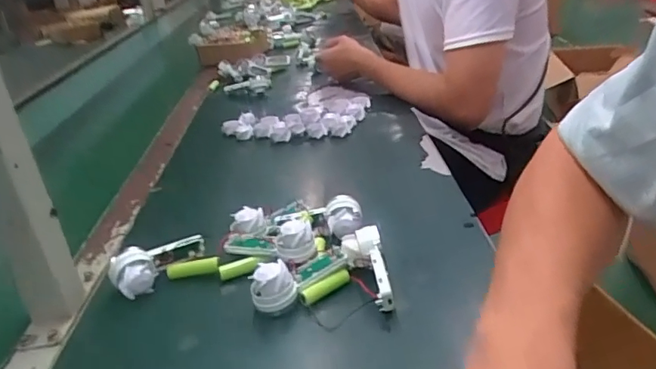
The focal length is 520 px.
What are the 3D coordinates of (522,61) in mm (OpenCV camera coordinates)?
(347, -219, 925)

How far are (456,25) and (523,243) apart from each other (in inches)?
21.98

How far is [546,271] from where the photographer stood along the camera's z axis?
31.5cm

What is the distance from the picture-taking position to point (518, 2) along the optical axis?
856 millimetres

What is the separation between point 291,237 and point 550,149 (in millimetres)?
237

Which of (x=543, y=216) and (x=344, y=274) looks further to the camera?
(x=344, y=274)

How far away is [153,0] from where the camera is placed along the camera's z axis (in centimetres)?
185.6

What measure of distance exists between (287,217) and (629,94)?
1.118 ft

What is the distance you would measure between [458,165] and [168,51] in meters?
0.956

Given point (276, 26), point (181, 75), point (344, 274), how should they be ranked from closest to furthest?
point (344, 274) < point (276, 26) < point (181, 75)

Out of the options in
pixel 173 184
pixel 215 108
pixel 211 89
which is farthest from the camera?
pixel 211 89

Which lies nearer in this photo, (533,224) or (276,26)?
(533,224)

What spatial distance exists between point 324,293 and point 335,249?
0.147ft

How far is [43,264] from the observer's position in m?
0.450

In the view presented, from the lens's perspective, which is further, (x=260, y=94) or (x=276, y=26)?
(x=276, y=26)

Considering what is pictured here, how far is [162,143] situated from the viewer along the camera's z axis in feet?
2.724

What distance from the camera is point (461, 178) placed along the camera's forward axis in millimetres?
997

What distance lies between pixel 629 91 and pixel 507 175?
2.362 ft

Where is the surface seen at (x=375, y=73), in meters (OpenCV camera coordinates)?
(0.089, -0.208, 0.976)

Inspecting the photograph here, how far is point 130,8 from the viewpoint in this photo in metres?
1.828

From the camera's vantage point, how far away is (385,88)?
3.213 ft

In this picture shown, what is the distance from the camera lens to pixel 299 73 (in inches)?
44.43

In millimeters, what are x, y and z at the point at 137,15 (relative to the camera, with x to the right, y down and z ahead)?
(-684, -608, 1865)
